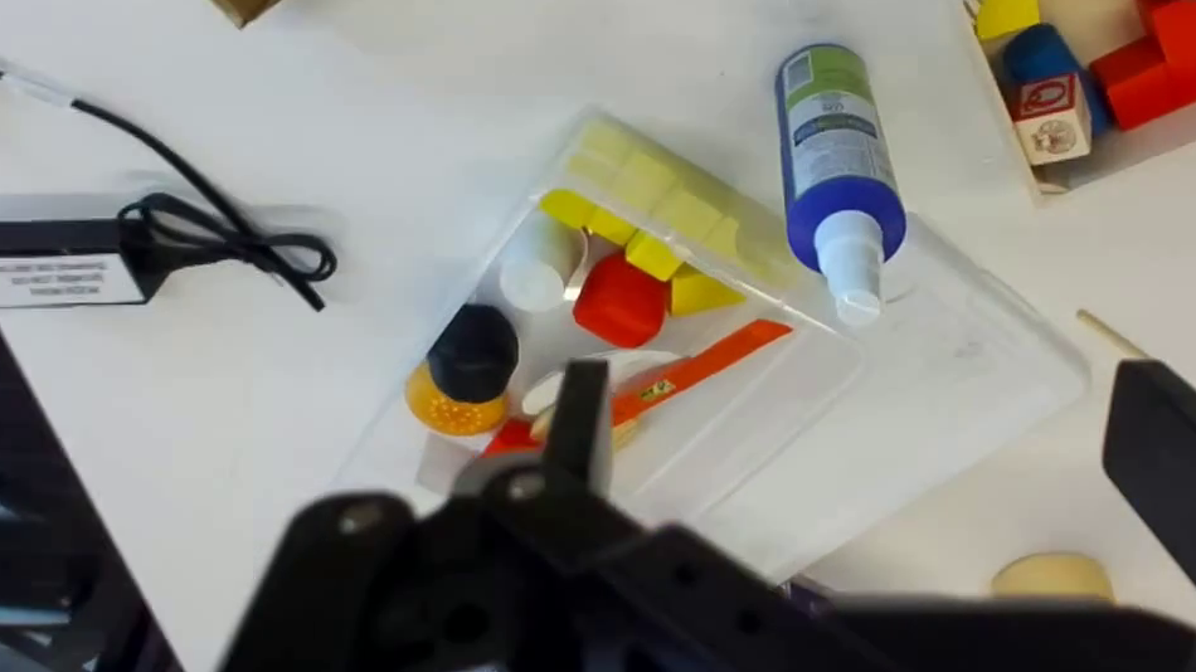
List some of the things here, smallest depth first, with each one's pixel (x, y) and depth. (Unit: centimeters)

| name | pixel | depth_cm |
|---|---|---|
| wooden letter block | [1051, 116] | 44.6 |
| red block | [1136, 81] | 46.6 |
| yellow block | [690, 218] | 48.2 |
| yellow block | [643, 179] | 48.8 |
| yellow block | [565, 207] | 52.0 |
| yellow block | [603, 223] | 53.0 |
| yellow block | [647, 253] | 53.1 |
| yellow block | [693, 291] | 55.2 |
| clear plastic container | [825, 429] | 66.9 |

